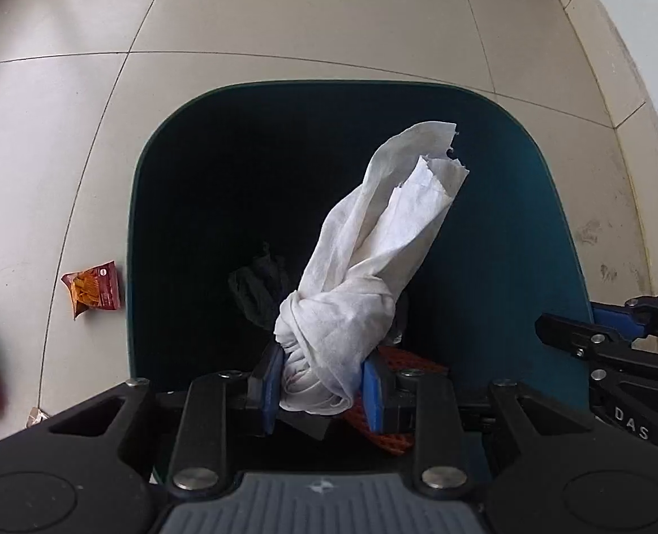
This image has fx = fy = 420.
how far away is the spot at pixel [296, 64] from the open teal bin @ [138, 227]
19 in
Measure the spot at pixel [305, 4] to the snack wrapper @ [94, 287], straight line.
22 in
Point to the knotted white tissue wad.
[370, 272]
